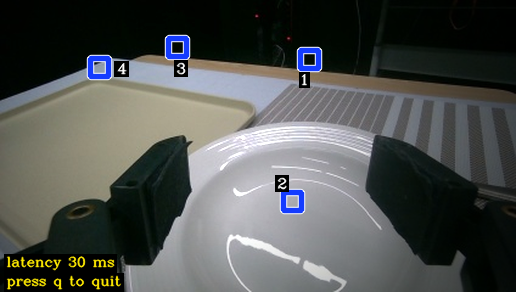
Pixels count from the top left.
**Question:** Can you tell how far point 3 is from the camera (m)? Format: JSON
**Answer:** {"value_m": 1.24}

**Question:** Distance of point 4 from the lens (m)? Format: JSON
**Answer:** {"value_m": 0.62}

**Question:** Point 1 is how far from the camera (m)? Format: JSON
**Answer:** {"value_m": 1.74}

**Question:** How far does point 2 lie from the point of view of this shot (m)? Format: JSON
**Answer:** {"value_m": 0.21}

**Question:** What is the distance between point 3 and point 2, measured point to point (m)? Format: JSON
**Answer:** {"value_m": 1.21}

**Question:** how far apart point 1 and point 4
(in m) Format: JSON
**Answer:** {"value_m": 1.38}

